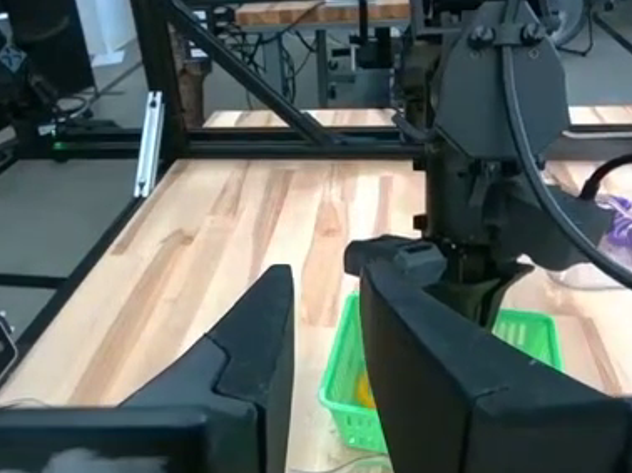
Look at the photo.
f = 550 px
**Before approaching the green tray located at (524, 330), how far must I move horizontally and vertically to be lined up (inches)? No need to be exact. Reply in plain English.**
Needs 7 in to the right and 7 in down to point at the green tray located at (524, 330).

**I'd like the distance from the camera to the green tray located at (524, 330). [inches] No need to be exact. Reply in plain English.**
Maybe 16 in.

